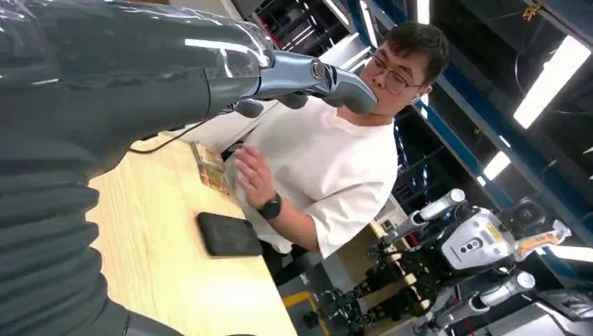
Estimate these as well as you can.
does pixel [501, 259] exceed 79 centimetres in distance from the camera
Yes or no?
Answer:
yes
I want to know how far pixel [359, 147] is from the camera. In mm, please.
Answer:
685 millimetres
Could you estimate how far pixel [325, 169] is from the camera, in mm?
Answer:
683 millimetres
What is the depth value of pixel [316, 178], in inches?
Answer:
27.0 inches
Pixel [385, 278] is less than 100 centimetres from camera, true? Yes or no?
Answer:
no
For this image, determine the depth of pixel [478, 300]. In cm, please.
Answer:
171.5 centimetres
